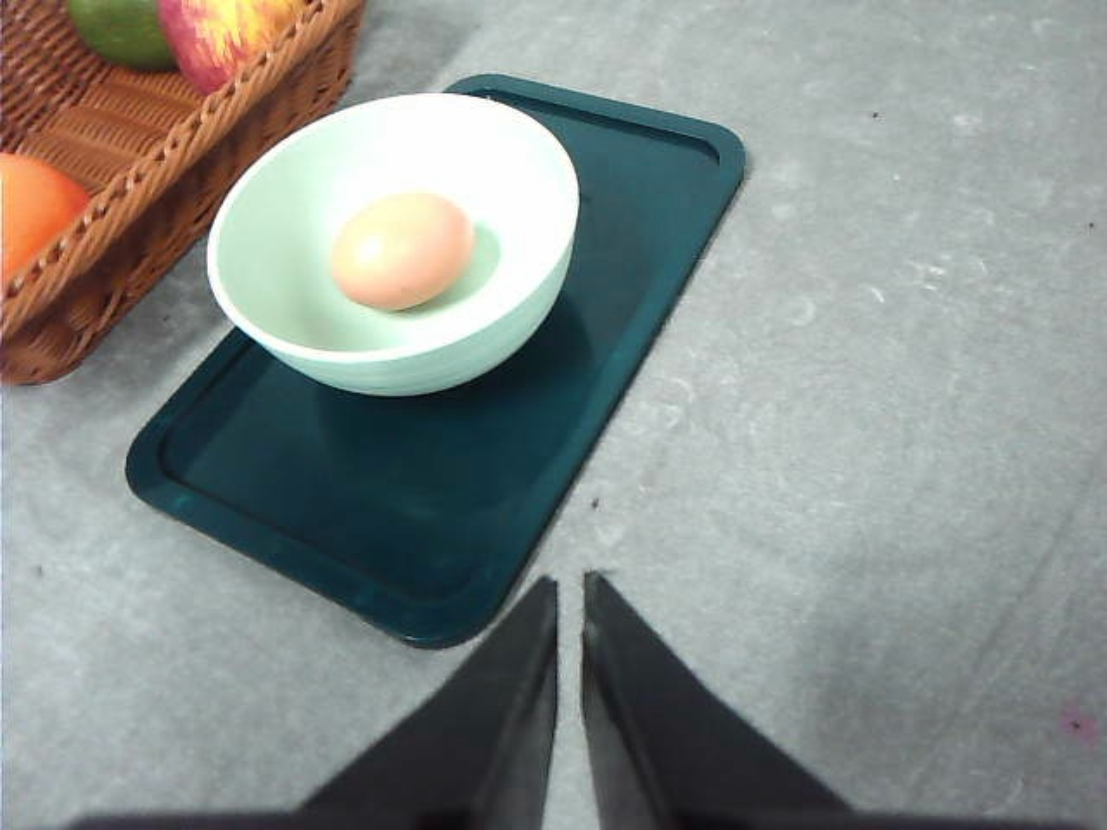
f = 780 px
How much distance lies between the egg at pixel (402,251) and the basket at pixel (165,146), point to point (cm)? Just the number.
10.3
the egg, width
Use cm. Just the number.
5.8
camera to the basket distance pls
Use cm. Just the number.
30.5
